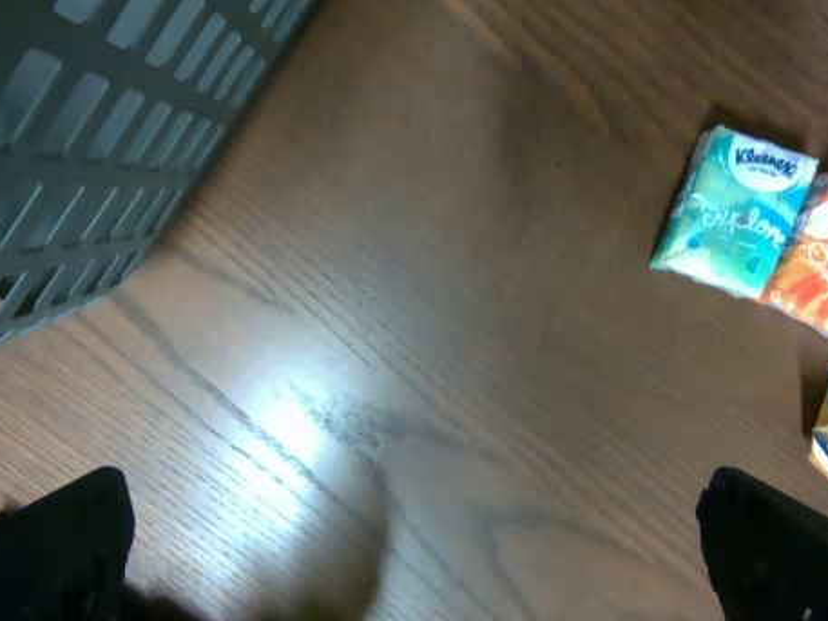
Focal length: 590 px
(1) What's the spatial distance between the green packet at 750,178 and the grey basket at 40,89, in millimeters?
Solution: Around 291 mm, point to point.
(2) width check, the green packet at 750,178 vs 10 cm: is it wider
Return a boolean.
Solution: false
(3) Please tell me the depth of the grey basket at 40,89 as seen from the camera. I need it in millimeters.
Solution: Estimated at 151 mm.
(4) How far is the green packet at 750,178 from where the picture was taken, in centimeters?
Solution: Maybe 28.1 cm.
